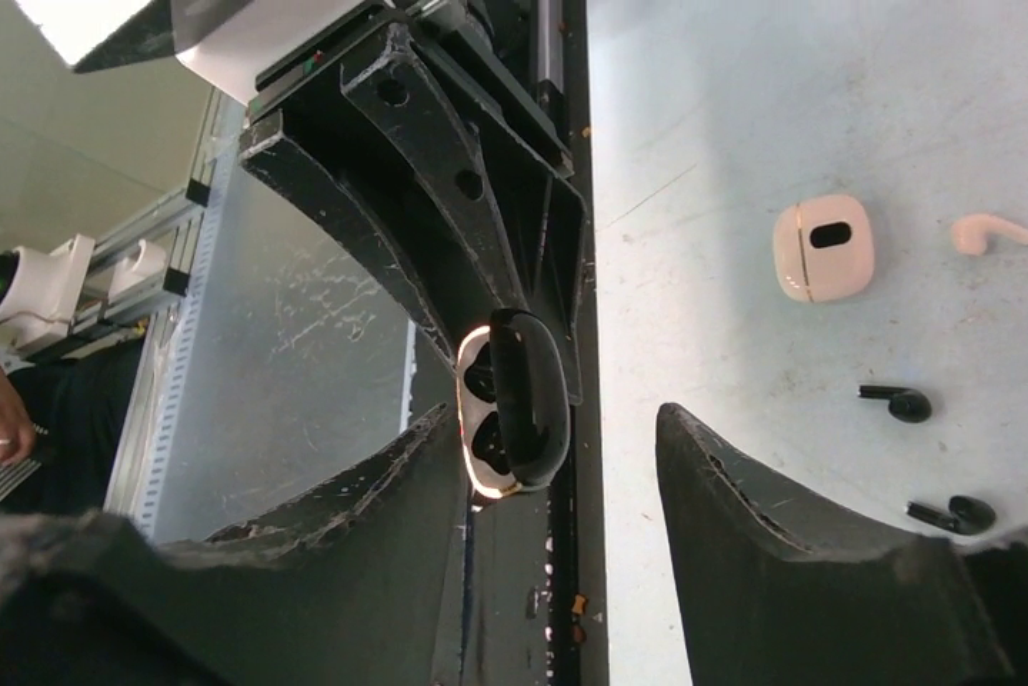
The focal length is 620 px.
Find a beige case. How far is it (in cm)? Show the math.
Pixel: (820, 232)
Endpoints: (815, 199), (831, 299)
Span in the image = sqrt((831 - 815)**2 + (299 - 199)**2) = 101 px
Real span ~ 5.1 cm
Distance from the camera = focal length * real span / span in the image = 620 * 5.1 / 101 = 31.3 cm
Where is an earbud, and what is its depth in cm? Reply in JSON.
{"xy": [968, 520], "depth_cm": 23.8}
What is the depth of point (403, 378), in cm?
45.6
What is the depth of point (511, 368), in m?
0.17
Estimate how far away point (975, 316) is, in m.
0.27
